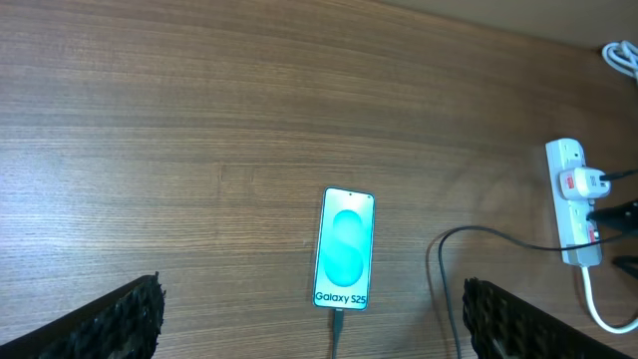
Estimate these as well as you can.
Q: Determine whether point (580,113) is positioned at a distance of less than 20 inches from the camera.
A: No
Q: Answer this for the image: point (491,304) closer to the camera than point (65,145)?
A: Yes
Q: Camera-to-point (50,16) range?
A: Around 14.6 inches
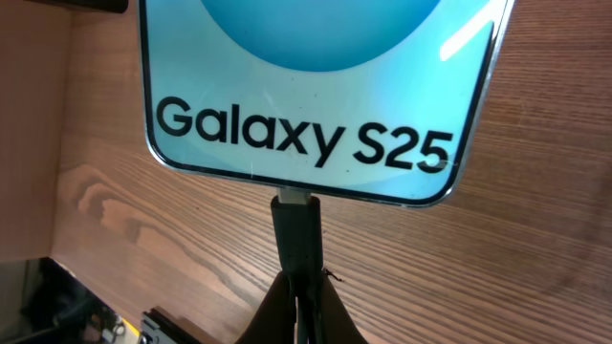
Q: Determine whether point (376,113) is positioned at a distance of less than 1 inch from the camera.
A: No
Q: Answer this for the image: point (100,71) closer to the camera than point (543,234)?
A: No
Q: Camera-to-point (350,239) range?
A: Around 12.3 inches
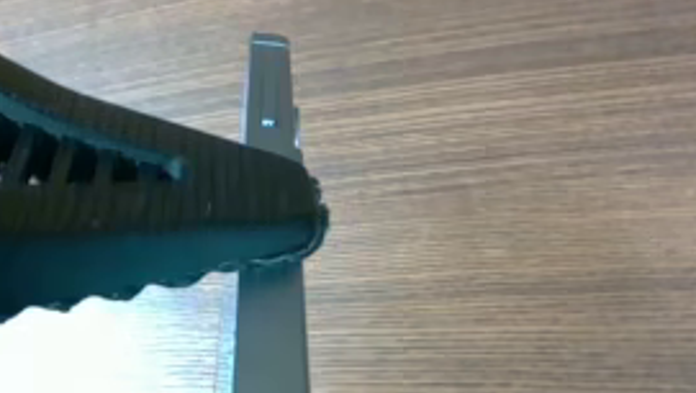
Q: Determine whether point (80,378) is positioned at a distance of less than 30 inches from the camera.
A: Yes
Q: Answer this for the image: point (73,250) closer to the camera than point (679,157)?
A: Yes
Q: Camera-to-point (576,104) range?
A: Around 15.0 inches
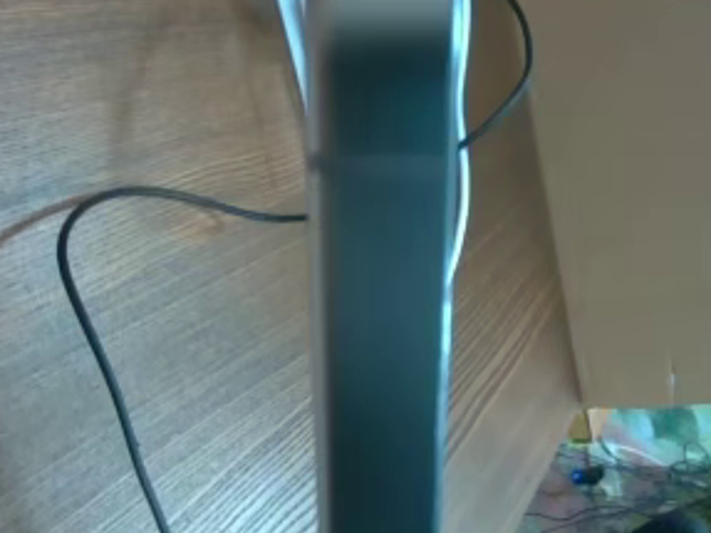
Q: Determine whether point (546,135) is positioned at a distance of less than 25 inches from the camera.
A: No
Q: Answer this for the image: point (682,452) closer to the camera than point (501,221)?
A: No
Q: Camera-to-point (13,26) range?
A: Around 13.8 inches
